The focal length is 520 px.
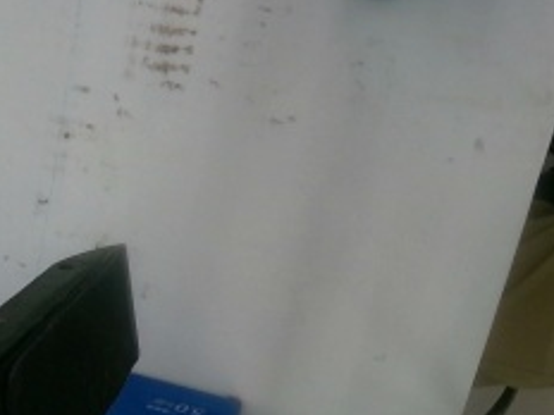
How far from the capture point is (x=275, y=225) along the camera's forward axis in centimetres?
33.0

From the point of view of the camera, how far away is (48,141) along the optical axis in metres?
0.35

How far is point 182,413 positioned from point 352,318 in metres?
0.12

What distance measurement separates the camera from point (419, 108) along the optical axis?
30.9 cm

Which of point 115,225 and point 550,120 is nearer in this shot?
point 550,120

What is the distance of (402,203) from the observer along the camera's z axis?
1.037 feet

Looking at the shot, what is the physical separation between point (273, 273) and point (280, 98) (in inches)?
4.30

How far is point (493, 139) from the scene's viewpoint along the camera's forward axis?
304 millimetres

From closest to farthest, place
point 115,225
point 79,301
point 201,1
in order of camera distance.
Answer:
point 79,301
point 201,1
point 115,225

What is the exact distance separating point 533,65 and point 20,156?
0.33m

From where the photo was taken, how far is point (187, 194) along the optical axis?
1.105 ft

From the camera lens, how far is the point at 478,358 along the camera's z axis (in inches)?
12.51

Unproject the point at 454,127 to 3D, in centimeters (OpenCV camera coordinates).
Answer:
(10.7, -4.8, 30.7)

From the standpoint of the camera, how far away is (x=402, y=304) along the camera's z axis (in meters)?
0.32

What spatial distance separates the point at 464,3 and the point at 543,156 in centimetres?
10.1

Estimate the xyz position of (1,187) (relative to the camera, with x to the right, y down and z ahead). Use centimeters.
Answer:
(-18.3, -1.3, 35.7)

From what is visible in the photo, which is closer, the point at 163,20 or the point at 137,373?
the point at 163,20

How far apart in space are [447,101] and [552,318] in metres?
0.21

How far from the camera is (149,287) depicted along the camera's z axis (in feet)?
1.14

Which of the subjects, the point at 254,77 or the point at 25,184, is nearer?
the point at 254,77

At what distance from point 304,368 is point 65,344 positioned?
0.920 feet

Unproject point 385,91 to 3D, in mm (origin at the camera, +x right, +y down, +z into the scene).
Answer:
(66, -69, 312)

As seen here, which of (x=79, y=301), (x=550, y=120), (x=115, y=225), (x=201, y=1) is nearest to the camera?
(x=79, y=301)
